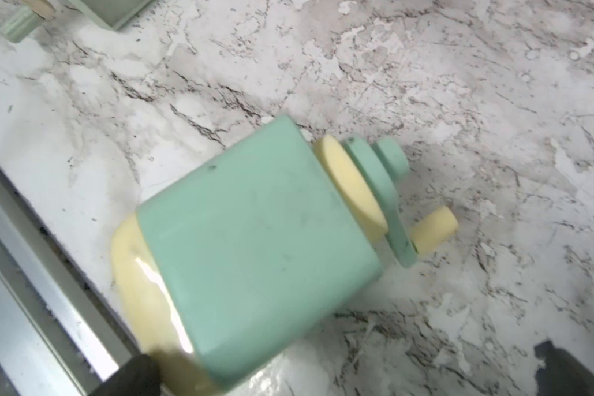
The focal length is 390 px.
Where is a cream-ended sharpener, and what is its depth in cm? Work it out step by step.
Pixel: (251, 254)
Edges: (212, 159), (322, 319)
Size in the image = √((322 - 212)² + (319 - 159)²) = 194 px
Actual size ≈ 4.9 cm
Distance from the camera = focal length × actual size / size in the image = 390 × 4.9 / 194 = 9.9 cm
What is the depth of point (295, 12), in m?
0.218
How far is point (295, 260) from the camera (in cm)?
9.8
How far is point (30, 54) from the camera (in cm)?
22.6
